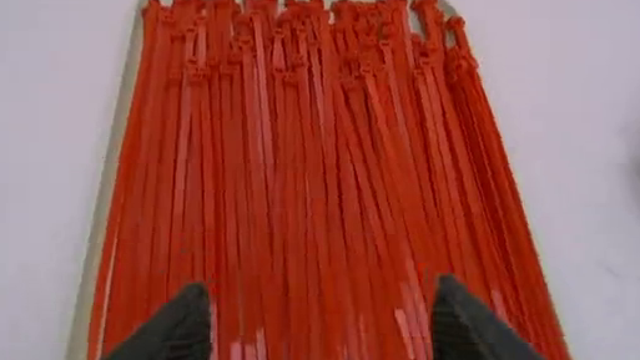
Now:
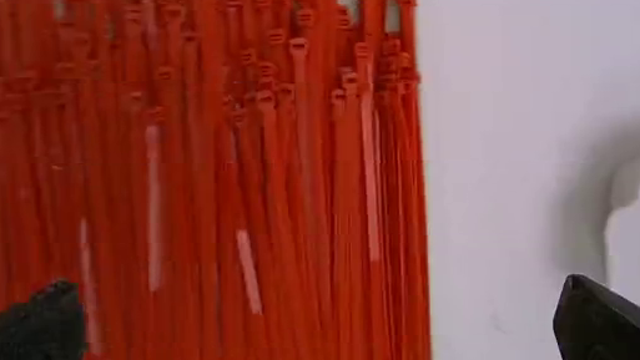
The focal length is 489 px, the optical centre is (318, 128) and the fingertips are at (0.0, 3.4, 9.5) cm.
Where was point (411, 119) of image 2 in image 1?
[477, 88]
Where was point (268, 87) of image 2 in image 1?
[368, 65]
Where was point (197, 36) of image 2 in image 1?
[317, 42]
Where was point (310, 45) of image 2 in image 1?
[393, 44]
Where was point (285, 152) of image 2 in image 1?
[383, 103]
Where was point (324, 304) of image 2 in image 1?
[429, 207]
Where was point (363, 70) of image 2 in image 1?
[434, 60]
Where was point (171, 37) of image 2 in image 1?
[301, 44]
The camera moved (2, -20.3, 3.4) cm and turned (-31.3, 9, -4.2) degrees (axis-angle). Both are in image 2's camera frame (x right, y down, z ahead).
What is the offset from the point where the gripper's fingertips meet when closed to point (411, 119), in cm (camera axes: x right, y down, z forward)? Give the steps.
In image 1: (477, 88)
Lens distortion: small
Without the rotation = (477, 88) rotated by (31.3, -9, 4.2) degrees = (432, -205)
Disparity in y = -205 - 119 = -324 px
Pixels from centre = -205 - 128 = -333 px
Depth = (focal length * move down - pixels from centre * move ahead) / disparity = (489 * (-20.3) - (-333) * 3.4) / (-324) = (-9926.7 - (-1132.2)) / (-324) = -8794.5 / (-324) = 27.1 cm
Right of the camera = (x - centre x) * depth / focal length = (411 - 318) * 27.1 / 489 = 5.2 cm
Down from the camera = (y - centre y) * depth / focal length = (119 - 128) * 27.1 / 489 = -0.5 cm
Offset = (right, down, depth) - fingertips = (5.2, -0.5, 27.1) - (0.0, 3.4, 9.5) = (5.2, -3.9, 17.6) cm
If I closed now, would that point be between the fingertips? no
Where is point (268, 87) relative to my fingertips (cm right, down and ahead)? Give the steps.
In image 1: (368, 65)
Lens distortion: small
Without the rotation = (368, 65) rotated by (31.3, -9, 4.2) degrees = (309, -260)
Disparity in y = -260 - 87 = -347 px
Pixels from centre = -260 - 128 = -388 px
Depth = (focal length * move down - pixels from centre * move ahead) / disparity = (489 * (-20.3) - (-388) * 3.4) / (-347) = (-9926.7 - (-1319.2)) / (-347) = -8607.5 / (-347) = 24.8 cm
Right of the camera = (x - centre x) * depth / focal length = (268 - 318) * 24.8 / 489 = -2.5 cm
Down from the camera = (y - centre y) * depth / focal length = (87 - 128) * 24.8 / 489 = -2.1 cm
Offset = (right, down, depth) - fingertips = (-2.5, -2.1, 24.8) - (0.0, 3.4, 9.5) = (-2.5, -5.5, 15.3) cm
If I closed now, would that point be between the fingertips? no
